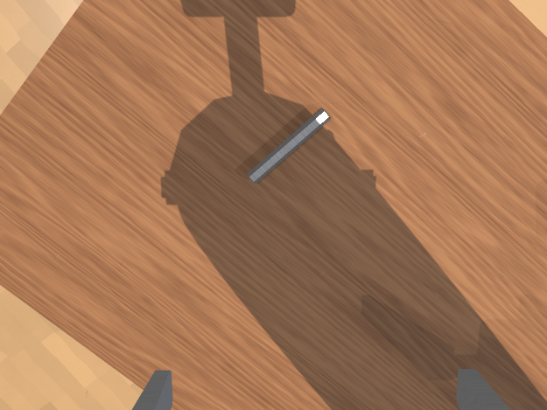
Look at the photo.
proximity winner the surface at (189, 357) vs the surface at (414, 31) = the surface at (414, 31)
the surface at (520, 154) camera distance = 0.34 m
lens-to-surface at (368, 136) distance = 0.34 m
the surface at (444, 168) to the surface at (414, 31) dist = 0.09 m
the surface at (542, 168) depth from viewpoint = 0.34 m
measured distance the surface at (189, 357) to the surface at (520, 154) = 0.25 m
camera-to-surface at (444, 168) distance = 0.34 m
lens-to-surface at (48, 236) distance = 0.36 m
